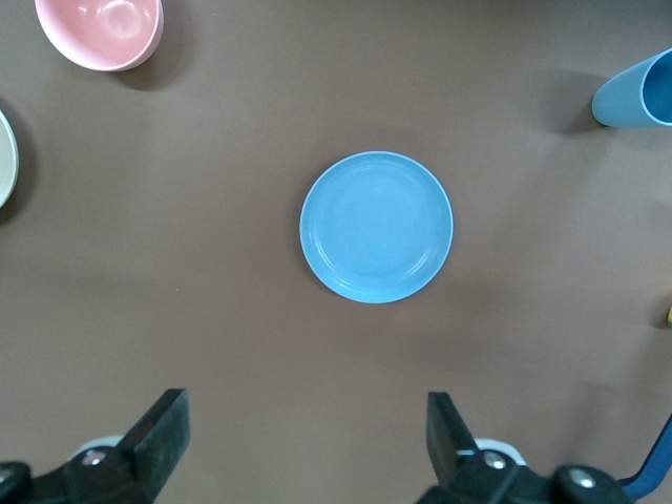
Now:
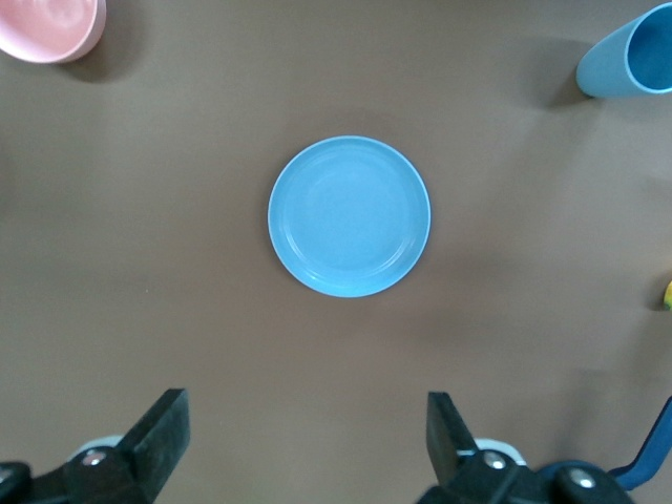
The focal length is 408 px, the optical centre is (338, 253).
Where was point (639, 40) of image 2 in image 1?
[653, 77]
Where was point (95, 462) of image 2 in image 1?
on the gripper
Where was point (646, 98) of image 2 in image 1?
[656, 129]
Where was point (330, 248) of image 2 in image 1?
[356, 256]
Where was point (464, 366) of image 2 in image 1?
[477, 375]
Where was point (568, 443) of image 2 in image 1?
[573, 454]
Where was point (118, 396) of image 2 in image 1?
[140, 391]
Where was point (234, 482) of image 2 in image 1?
[248, 481]
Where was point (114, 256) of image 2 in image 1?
[149, 255]
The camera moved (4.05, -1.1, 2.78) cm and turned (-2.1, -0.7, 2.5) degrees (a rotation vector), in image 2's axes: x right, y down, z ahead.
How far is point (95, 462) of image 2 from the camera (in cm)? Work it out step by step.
In image 1: it moves with the camera, so can't triangulate
Estimated depth ~ 10.2 cm
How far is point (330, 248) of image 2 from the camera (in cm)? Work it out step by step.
In image 1: (356, 256)
Lens distortion: small
With the camera's turn undone = (356, 256) rotated by (2.1, 0.7, -2.5) degrees = (361, 240)
Shift in x = 361 - 330 = 31 px
Pixels from centre = 361 - 338 = 23 px
Depth = (focal length * move right - pixels from centre * move ahead) / shift = (408 * 4.05 - 23 * 2.78) / 31 = (1652.4 - 63.94) / 31 = 1588.46 / 31 = 51.2 cm
